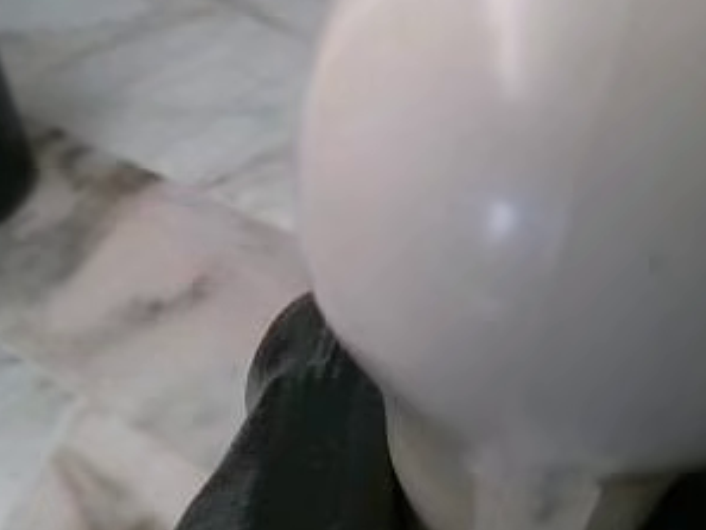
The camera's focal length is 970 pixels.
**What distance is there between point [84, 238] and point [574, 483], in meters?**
They're about 1.249 m apart.

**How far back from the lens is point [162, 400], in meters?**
1.055 m from the camera.

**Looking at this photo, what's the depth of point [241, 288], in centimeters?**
About 116.2 cm.

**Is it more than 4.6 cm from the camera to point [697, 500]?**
Yes.

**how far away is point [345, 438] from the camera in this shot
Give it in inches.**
It's about 2.9 in away.

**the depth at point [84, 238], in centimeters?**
Approximately 126.5 cm.

